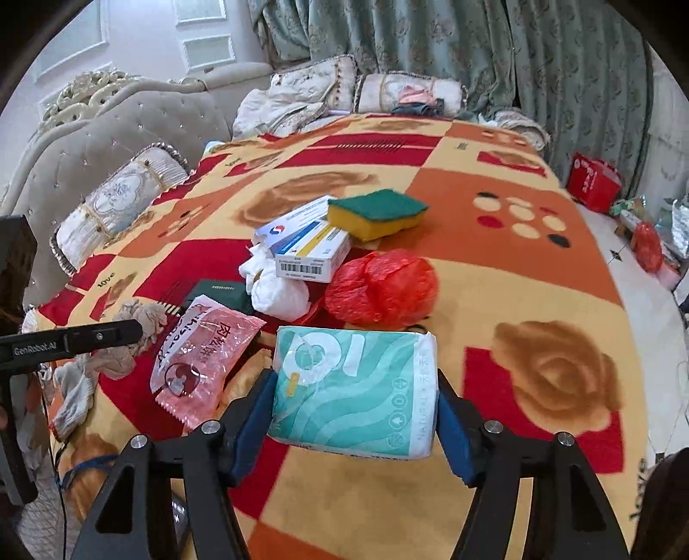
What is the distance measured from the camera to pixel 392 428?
8.9 centimetres

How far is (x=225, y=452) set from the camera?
0.218 feet

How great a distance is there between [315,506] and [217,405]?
91 mm

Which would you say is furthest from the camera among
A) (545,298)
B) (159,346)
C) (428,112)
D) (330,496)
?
(428,112)

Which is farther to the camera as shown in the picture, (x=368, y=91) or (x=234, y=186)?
(x=368, y=91)

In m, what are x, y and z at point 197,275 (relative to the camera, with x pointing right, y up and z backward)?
(-0.184, 0.038, -0.290)

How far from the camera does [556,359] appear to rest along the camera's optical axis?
0.164 metres

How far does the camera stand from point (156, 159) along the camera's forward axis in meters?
0.745

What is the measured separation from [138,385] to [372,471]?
9.02 inches

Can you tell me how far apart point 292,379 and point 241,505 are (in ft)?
0.369

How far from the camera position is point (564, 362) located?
159 mm

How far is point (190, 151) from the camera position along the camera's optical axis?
0.971 metres

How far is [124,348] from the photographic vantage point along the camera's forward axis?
5.92 inches

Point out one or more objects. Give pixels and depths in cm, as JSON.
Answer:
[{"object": "pink snack wrapper", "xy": [202, 362], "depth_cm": 16.1}, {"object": "teal tissue pack", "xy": [345, 366], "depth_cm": 10.4}, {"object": "white wad", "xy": [274, 293], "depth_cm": 20.2}, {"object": "yellow-green sponge", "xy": [378, 211], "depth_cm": 25.3}, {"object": "red plastic bag", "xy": [383, 289], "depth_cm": 17.8}, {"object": "patterned blanket", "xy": [495, 275], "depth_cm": 22.9}]

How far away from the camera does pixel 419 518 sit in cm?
11.6

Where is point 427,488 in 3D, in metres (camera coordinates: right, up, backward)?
(0.049, -0.110, -0.128)

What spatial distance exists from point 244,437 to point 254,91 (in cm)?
200.9
